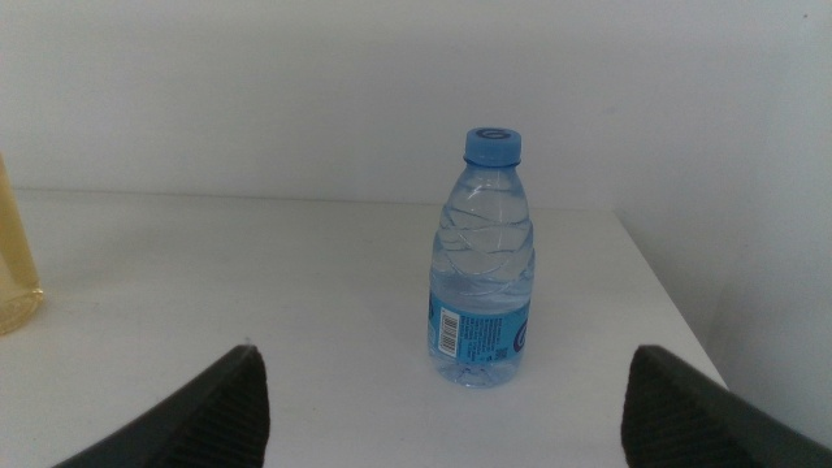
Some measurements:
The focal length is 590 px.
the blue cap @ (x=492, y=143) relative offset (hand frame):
36 mm to the right, 8 mm up, 224 mm forward
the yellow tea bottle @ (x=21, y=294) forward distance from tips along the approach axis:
284 mm
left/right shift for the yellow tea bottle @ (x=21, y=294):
294 mm to the left
